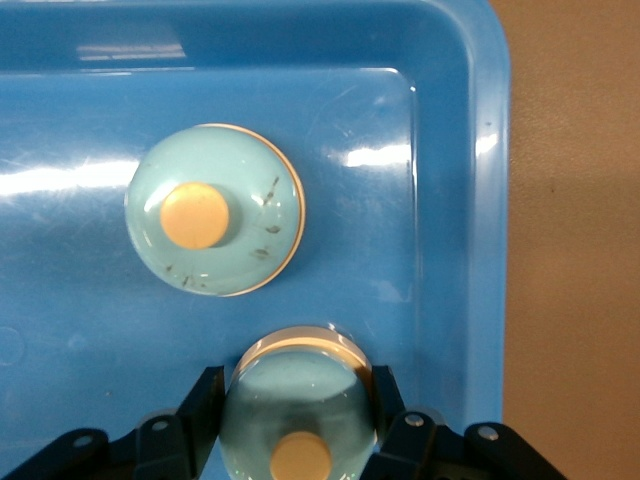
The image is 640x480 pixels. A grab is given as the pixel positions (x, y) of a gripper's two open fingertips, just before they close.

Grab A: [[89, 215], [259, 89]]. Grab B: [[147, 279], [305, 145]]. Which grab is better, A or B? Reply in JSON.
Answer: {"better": "B", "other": "slips"}

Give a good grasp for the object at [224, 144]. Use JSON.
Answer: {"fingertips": [[198, 100], [246, 314]]}

